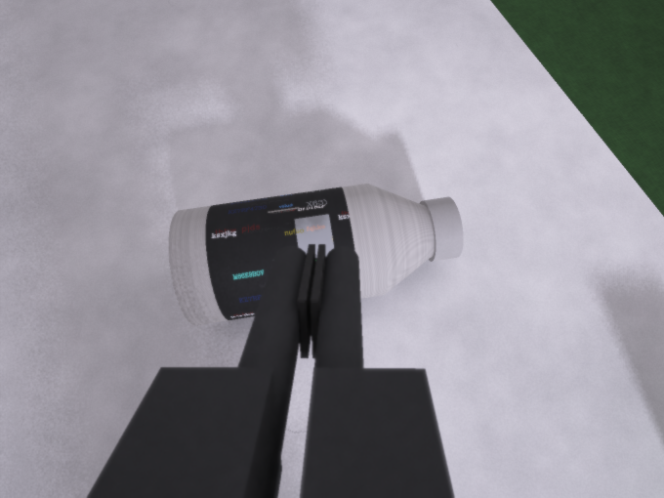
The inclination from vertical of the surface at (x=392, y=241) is 51°.
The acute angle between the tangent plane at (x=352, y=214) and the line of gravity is 86°.
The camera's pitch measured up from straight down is 22°.
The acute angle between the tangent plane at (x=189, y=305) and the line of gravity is 32°.
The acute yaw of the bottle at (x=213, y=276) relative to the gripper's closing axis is 10°.
